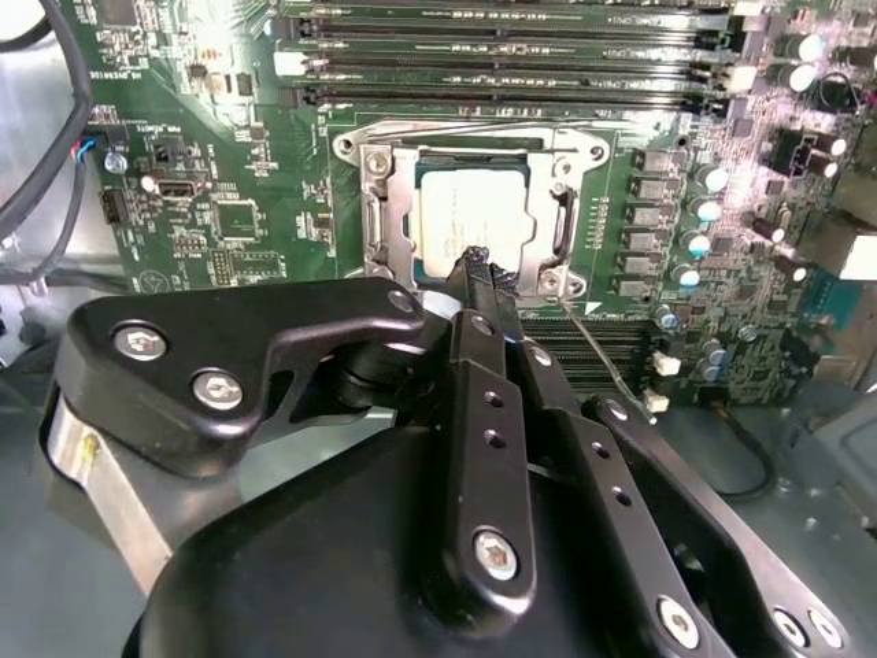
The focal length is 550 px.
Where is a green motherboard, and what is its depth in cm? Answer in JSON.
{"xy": [236, 106], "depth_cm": 19.5}
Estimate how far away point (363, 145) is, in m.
0.197
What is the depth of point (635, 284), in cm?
22.3
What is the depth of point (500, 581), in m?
0.060
